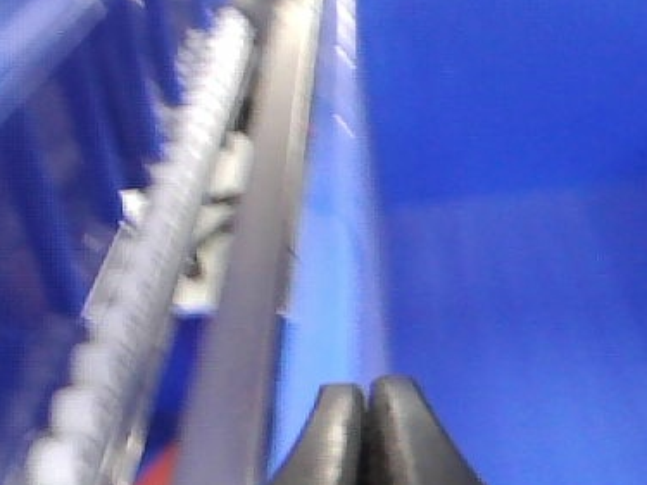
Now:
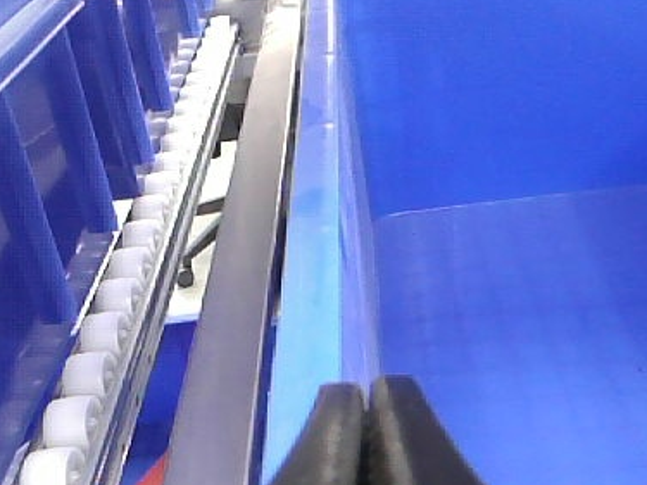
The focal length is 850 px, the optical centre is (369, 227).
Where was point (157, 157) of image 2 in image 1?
[167, 150]
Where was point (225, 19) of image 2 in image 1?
[233, 12]
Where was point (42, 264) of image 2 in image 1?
[53, 258]
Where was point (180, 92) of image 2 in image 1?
[188, 84]
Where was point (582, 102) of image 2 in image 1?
[594, 100]
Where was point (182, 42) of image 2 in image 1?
[191, 34]
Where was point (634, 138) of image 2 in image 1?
[646, 137]
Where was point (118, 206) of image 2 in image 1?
[126, 197]
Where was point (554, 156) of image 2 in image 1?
[566, 153]
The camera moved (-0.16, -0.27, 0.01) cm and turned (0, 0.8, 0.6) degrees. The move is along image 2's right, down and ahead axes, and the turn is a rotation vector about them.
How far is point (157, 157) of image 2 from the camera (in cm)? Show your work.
In image 1: (167, 150)
Lens distortion: small
Without the rotation = (167, 150) rotated by (0, -0.8, -0.6) degrees = (154, 152)
Disparity in y = 152 - 157 = -5 px, too small to triangulate
Depth by eye ≈ 68.5 cm
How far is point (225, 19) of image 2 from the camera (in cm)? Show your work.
In image 1: (233, 12)
Lens distortion: small
Without the rotation = (233, 12) rotated by (0, -0.8, -0.6) degrees = (219, 13)
Disparity in x = 219 - 225 = -6 px, too small to triangulate
Depth by eye ≈ 98.1 cm
